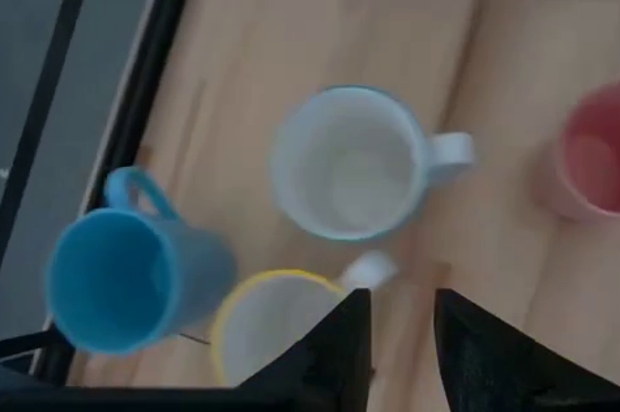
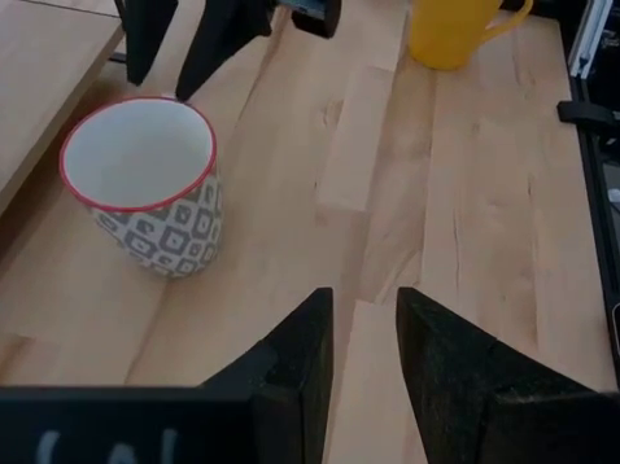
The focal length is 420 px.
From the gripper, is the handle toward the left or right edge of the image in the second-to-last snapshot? Right.
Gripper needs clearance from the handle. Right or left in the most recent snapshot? Left.
